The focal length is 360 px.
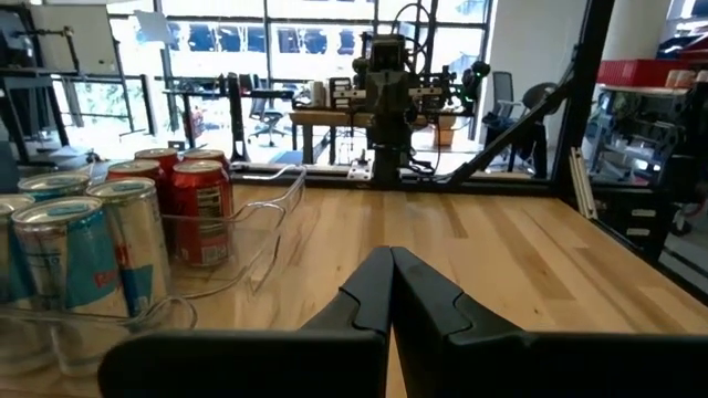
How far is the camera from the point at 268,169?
2.476 ft

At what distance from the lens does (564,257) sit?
1.470 ft

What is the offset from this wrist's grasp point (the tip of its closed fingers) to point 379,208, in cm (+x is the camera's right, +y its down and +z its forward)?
(2.5, -1.0, 46.3)

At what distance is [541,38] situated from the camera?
345.5 centimetres

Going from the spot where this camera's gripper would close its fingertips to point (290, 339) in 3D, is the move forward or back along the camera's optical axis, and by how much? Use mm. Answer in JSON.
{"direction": "back", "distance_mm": 73}

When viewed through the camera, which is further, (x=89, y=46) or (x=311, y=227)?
(x=89, y=46)

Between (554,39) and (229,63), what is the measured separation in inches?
127.02

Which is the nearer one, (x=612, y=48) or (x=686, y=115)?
(x=686, y=115)

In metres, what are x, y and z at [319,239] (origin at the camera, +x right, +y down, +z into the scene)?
(-0.051, 0.048, 0.473)

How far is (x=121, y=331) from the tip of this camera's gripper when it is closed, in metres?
0.299

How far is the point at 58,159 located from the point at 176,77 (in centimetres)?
129.4

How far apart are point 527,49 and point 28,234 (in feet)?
13.321

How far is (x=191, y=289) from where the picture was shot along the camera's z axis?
36.8cm

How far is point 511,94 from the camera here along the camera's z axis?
3.500 metres

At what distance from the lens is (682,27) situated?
2.690m

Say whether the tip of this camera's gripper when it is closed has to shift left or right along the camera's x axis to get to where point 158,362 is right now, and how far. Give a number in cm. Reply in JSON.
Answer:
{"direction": "left", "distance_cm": 3.0}

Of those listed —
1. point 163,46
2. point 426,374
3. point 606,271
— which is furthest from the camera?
point 163,46

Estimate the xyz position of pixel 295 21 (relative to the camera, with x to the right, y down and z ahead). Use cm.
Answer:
(-59.5, -174.6, 343.3)

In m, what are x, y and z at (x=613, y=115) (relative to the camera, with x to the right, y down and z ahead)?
(2.144, -0.732, 2.974)

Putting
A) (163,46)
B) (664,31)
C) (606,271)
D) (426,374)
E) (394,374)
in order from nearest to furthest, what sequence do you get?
(426,374) → (394,374) → (606,271) → (664,31) → (163,46)

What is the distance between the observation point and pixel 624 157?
2.880m

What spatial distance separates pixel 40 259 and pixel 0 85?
12.850 feet

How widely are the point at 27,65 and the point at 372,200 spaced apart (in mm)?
4054

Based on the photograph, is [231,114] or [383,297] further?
[231,114]

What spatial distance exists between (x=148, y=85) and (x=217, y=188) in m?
3.989

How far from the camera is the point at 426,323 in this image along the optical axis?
6.7 centimetres

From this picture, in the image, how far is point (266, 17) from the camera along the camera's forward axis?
11.278 ft
